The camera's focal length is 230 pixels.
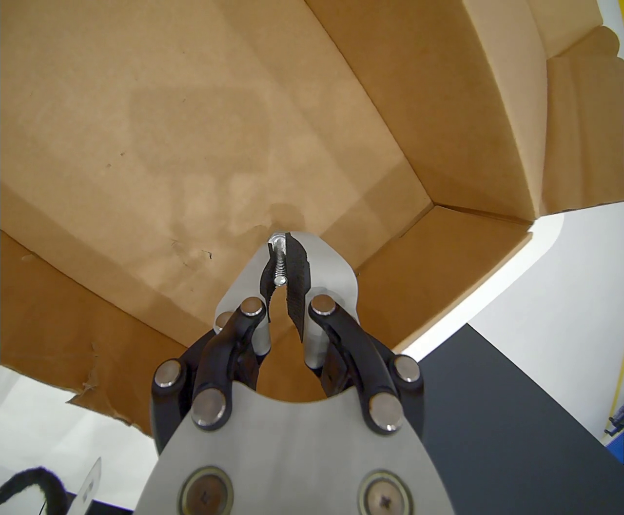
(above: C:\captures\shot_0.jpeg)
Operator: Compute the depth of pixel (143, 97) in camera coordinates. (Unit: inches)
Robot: 4.5 in.
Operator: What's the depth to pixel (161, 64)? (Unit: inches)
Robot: 4.3 in.
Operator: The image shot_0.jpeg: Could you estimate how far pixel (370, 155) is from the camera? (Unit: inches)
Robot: 5.7 in.
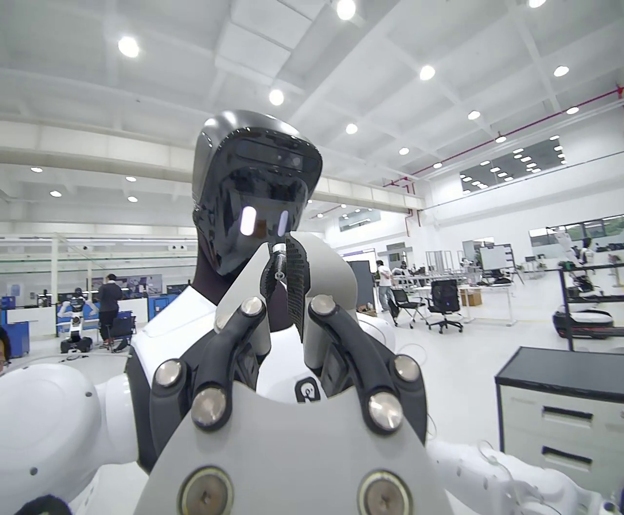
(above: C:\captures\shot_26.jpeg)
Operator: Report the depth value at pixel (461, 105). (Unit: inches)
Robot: 165.0 in.
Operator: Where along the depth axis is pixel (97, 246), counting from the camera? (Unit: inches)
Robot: 230.7 in.
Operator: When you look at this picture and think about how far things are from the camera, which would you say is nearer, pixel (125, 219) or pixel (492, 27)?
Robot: Pixel (492, 27).
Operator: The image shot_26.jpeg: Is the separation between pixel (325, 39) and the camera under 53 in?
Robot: No.
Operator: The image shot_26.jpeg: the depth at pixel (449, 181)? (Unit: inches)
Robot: 255.7 in.
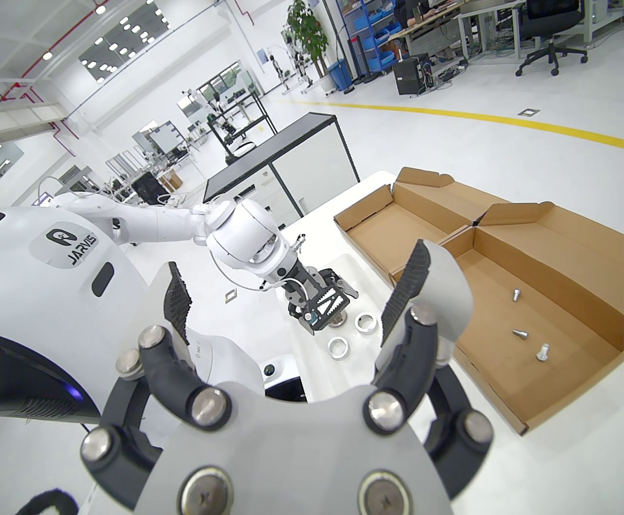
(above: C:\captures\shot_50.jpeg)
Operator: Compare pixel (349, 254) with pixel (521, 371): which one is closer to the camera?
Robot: Pixel (521, 371).
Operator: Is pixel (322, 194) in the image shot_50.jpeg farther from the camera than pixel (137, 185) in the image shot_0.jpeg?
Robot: Yes.
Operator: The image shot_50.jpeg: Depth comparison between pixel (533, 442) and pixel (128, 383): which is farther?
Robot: Pixel (533, 442).
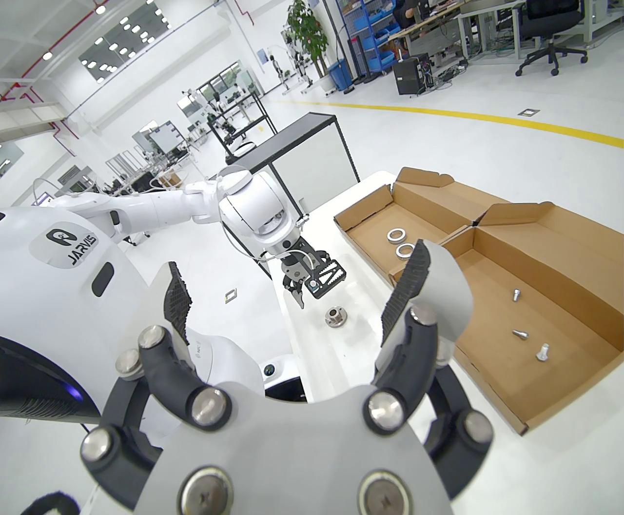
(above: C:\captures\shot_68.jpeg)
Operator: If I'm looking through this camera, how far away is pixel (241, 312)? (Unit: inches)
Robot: 73.1 in.
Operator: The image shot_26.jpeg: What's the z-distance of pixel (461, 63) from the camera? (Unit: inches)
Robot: 135.2 in.
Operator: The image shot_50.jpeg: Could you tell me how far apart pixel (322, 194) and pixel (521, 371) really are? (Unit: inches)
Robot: 41.4 in.
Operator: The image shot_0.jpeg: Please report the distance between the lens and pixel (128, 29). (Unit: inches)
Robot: 4.0 in.
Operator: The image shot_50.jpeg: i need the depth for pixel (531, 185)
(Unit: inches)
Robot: 54.8 in.
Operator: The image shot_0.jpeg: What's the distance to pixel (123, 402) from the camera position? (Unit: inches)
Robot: 4.5 in.
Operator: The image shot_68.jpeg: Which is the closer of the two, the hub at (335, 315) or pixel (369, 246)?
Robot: The hub at (335, 315).
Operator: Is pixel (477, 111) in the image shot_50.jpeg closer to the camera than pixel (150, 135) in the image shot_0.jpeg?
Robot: No.
